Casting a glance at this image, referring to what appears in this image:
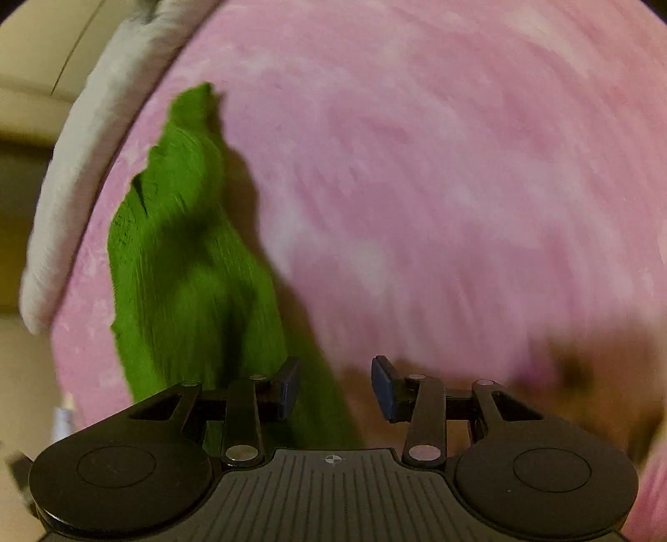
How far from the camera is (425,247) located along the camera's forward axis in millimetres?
177

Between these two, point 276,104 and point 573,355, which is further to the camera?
point 276,104

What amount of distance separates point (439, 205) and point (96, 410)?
797mm

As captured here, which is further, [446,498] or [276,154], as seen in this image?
[276,154]

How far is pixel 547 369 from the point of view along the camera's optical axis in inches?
5.27

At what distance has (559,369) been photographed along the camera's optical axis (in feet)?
0.427

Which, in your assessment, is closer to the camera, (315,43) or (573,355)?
(573,355)

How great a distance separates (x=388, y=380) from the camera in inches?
4.10

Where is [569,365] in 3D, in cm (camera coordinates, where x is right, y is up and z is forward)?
(12.6, -4.2, 12.7)

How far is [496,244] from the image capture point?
0.154m

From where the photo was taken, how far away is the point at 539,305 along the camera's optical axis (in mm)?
139

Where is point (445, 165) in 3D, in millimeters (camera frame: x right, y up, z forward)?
(68, 75, 172)

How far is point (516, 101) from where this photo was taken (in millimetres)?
145

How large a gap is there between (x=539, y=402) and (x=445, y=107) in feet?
0.625

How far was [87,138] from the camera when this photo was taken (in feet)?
1.438

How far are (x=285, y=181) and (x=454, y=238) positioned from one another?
0.145 meters

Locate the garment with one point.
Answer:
(188, 271)

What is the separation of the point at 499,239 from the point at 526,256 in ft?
0.059
